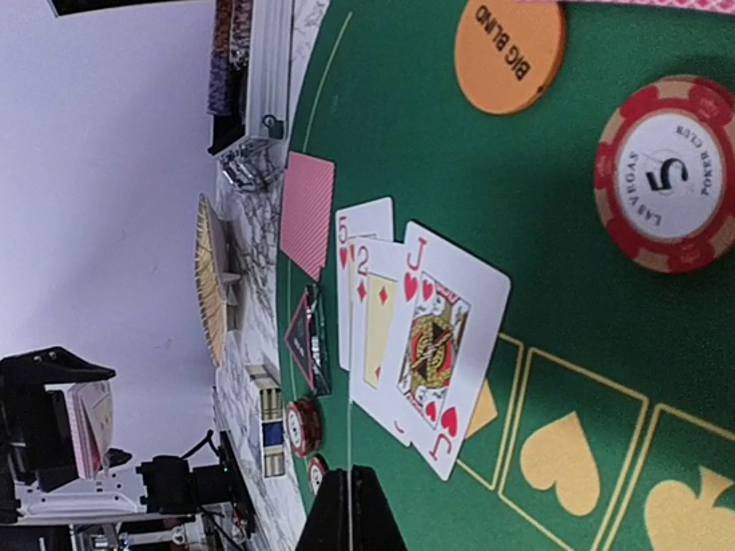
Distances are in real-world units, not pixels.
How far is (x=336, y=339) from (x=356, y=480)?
178 millimetres

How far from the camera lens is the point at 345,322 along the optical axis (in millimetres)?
251

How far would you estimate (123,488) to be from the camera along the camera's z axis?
21.20 inches

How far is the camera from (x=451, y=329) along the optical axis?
6.56 inches

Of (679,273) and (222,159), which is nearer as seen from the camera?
(679,273)

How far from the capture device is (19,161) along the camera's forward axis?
21.87 inches

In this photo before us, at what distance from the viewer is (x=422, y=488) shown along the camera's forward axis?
0.18m

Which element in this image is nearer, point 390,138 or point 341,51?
point 390,138

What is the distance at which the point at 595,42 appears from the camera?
3.96 inches

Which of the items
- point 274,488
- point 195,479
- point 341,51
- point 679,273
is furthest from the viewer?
point 195,479

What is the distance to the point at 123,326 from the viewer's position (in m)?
0.72

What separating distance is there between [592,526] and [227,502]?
65.0cm

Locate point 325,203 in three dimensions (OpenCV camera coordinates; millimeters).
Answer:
(-25, -42, 270)

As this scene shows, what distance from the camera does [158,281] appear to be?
723 mm

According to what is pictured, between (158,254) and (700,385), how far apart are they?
758 mm

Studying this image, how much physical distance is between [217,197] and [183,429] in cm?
47.5

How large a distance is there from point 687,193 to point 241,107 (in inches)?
17.37

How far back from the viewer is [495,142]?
14.1cm

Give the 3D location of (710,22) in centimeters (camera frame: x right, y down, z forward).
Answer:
(7.6, -5.4, 7.1)

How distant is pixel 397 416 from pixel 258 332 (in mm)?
277

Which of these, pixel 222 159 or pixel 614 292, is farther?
pixel 222 159

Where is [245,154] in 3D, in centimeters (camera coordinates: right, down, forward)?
(-10.4, -10.3, 37.5)

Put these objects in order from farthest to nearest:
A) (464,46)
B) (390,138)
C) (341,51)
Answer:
(341,51), (390,138), (464,46)
